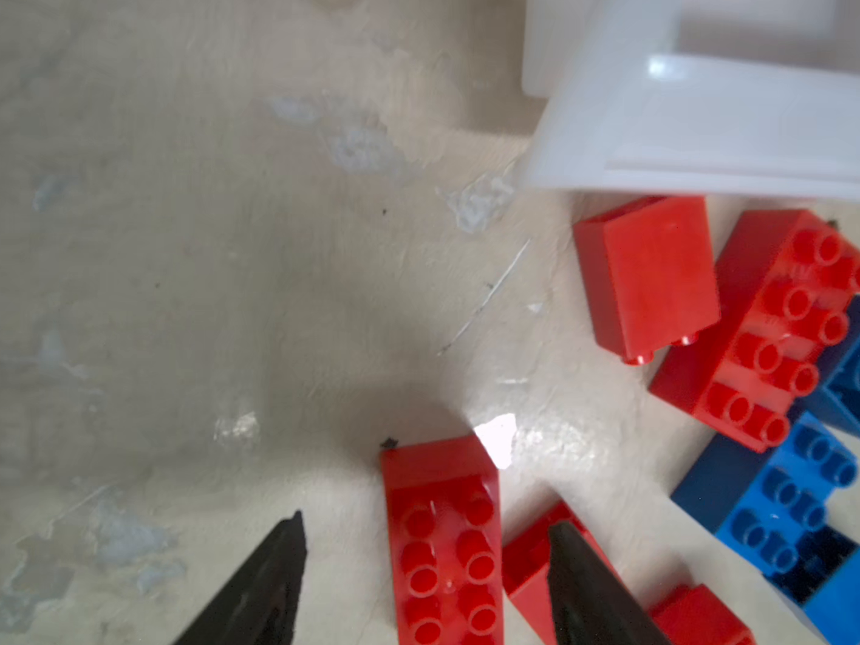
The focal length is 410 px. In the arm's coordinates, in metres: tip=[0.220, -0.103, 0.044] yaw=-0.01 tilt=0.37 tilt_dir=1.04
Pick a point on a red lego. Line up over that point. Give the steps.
Red lego: at (644, 248)
Spot straight below the gripper: (415, 513)
Gap right in the picture: about 0.065 m
Gap up in the picture: about 0.065 m
Picture right, in the arm's axes = (cos(yaw), sin(yaw)) = (cos(-0.01), sin(-0.01)) = (1.000, -0.010)
Picture up, in the arm's axes = (-sin(yaw), cos(yaw)) = (0.010, 1.000)
Move = gap right * picture right + gap up * picture up = 0.065 * (1.000, -0.010) + 0.065 * (0.010, 1.000) = (0.066, 0.064) m
Target = tip + move = (0.220, -0.103) + (0.066, 0.064) = (0.286, -0.039) m
Length of the move = sqrt(0.066^2 + 0.064^2) = 0.092 m
Lined up already (within 0.02 m)? 0.092 >= 0.02, so no
